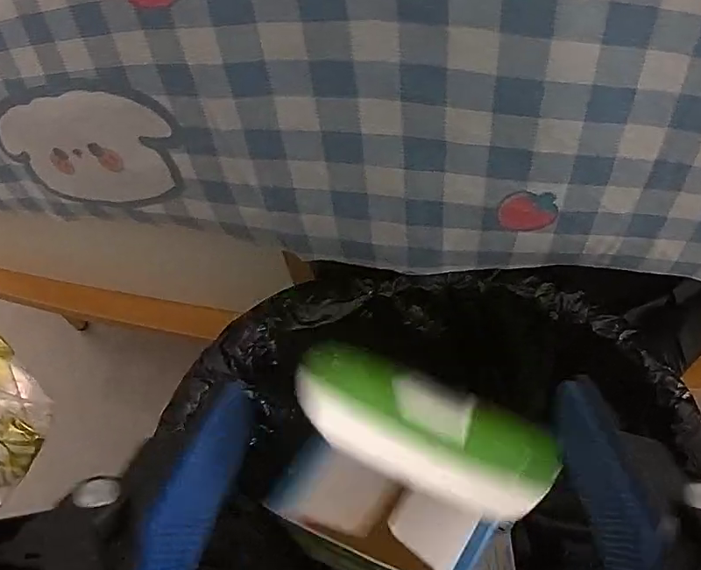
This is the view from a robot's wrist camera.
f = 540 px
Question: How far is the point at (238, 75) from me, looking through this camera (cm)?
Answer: Approximately 17.3 centimetres

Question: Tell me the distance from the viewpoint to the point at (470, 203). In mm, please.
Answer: Approximately 200 millimetres

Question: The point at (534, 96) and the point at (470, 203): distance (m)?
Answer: Approximately 0.055 metres

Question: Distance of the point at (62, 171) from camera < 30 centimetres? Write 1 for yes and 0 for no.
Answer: 1

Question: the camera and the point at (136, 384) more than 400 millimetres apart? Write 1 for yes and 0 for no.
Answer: 1

